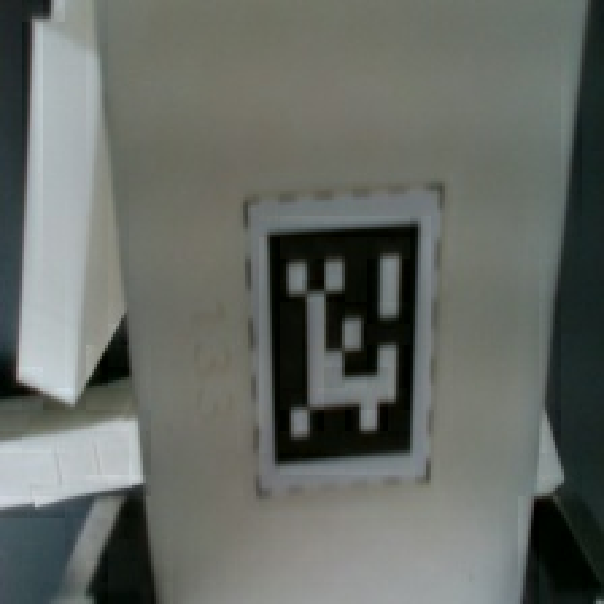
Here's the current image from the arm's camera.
is the camera less than 34 centimetres away from point (39,492)
Answer:
Yes.
Could you estimate how far point (583,443) is from the camera? No need to be exact. Write numbers in words.
Answer:
Twenty-six centimetres.
Need depth of point (14,125) from the camera. No need to be exact. Write numbers in words.
Answer:
Twenty-one centimetres.
How far is point (20,195) from me, looking through this camera? No need to be exact. Write numbers in words.
Answer:
Twenty-two centimetres.
Let me know the depth of point (60,502). No need to be exact. Write numbers in words.
Answer:
Twenty-four centimetres.
